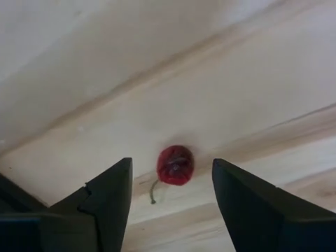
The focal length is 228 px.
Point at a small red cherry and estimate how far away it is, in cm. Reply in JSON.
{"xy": [176, 166], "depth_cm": 11.6}
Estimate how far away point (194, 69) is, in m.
0.099
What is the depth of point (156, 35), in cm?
9.2
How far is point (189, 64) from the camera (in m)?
0.098
